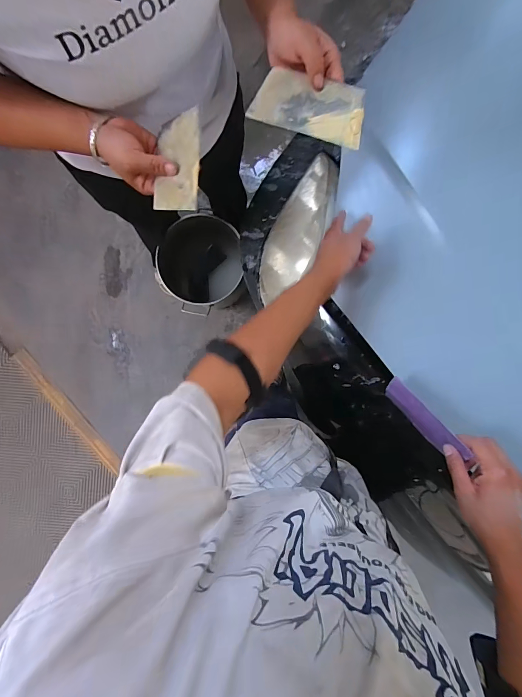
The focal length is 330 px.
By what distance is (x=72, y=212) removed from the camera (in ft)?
4.59

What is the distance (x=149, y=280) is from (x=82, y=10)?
1153mm

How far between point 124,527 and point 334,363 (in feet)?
1.74

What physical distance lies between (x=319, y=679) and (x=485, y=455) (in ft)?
1.13

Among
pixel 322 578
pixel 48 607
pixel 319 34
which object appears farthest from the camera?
pixel 319 34

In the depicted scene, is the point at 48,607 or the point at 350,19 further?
the point at 350,19

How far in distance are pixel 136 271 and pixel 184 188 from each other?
1.14m

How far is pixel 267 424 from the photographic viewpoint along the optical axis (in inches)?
22.22

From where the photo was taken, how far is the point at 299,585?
0.25 m

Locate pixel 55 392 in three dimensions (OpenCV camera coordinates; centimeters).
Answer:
(-88.9, 19.1, 144.5)

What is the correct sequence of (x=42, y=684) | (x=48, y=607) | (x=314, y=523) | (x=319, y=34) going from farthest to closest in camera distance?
(x=319, y=34) → (x=314, y=523) → (x=48, y=607) → (x=42, y=684)

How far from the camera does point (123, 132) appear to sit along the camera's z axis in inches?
15.96

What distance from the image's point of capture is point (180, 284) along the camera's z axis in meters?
1.18

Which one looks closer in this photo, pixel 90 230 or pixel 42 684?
pixel 42 684

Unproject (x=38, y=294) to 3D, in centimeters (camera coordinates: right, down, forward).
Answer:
(-97.0, -23.4, 145.0)

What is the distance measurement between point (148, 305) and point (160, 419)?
3.952 ft

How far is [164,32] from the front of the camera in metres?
0.36

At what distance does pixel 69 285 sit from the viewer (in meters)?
1.45

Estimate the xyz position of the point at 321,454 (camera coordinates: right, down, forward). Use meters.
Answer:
(0.096, 0.167, 0.526)

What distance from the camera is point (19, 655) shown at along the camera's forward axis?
15.1cm

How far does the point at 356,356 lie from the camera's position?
0.64m

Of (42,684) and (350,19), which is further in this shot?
(350,19)

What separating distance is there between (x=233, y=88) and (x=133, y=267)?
989mm
